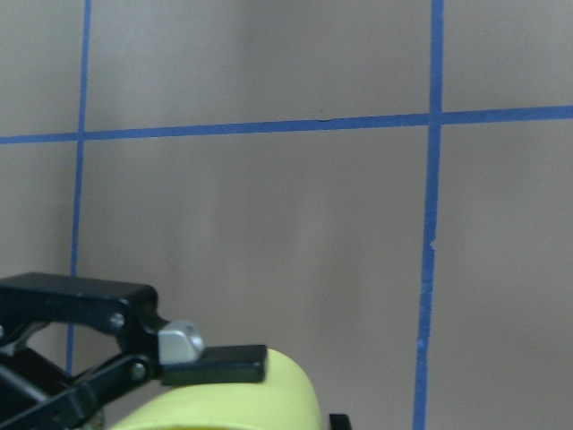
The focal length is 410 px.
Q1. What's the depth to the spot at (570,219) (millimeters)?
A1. 305

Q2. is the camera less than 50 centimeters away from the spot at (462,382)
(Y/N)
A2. Y.

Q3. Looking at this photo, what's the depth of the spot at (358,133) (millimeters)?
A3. 365

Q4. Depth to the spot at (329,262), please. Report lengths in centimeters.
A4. 37.3

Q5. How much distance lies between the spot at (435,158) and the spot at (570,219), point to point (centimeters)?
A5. 10.7

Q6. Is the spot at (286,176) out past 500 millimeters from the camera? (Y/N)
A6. N.

